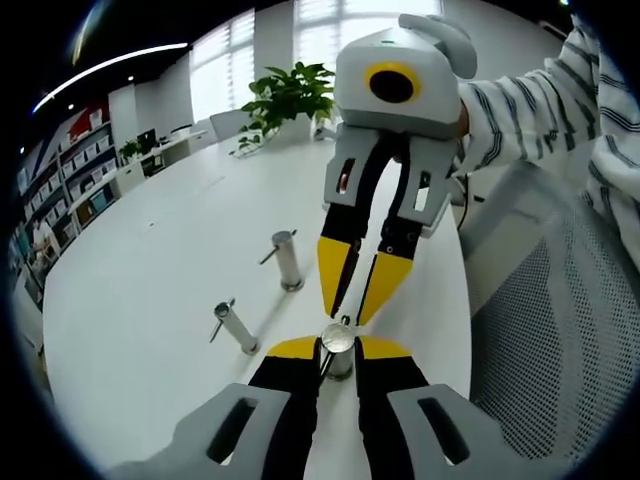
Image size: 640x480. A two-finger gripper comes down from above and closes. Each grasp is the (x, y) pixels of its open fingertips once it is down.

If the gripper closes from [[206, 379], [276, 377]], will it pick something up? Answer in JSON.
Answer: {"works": false, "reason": "misses"}

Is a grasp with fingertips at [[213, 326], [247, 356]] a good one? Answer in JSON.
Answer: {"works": true}

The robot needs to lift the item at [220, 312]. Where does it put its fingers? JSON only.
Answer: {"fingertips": [[211, 317], [265, 347]]}

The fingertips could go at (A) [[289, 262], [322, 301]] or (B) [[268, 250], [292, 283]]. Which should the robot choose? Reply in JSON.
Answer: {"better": "B", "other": "finger_hits_object"}

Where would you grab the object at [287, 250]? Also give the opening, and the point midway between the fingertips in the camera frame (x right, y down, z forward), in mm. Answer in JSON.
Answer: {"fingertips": [[255, 266], [316, 257]], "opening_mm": 62, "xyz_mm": [-48, 17, 205]}

